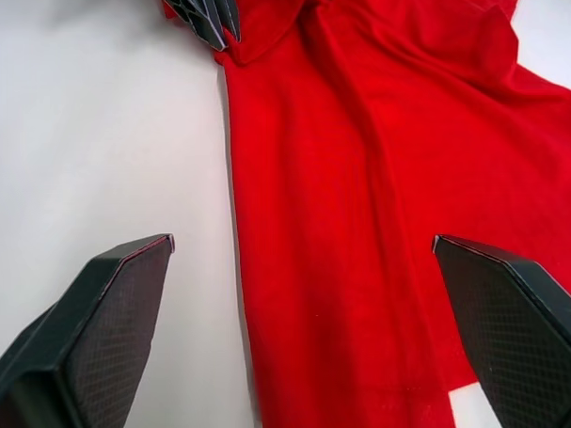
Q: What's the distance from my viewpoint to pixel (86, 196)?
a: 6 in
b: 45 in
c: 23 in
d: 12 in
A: a
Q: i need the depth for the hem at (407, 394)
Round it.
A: 5 in
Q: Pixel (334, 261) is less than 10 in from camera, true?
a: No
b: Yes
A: b
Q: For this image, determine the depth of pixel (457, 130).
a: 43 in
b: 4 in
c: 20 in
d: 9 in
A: d
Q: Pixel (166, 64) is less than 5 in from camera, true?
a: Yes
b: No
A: b
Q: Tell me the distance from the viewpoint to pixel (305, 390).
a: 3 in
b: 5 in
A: b
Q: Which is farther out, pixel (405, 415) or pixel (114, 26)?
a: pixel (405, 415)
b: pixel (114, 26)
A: b
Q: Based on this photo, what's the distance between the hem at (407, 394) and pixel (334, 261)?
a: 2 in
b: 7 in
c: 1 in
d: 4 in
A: a
